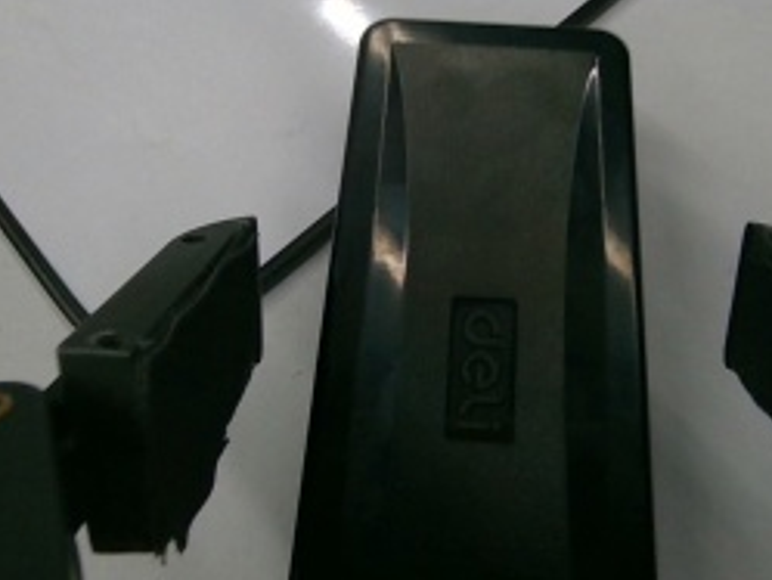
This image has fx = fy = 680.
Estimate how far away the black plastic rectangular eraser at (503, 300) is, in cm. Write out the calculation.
Real size ≈ 4.7 cm
Opposite edges: (327, 300), (637, 300)
Size in the image = 637 − 327 = 310 px
Distance = focal length × real size / size in the image = 680 × 4.7 / 310 = 10.3 cm
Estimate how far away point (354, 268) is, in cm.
10.5
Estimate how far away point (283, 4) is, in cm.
16.2
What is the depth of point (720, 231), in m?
0.14
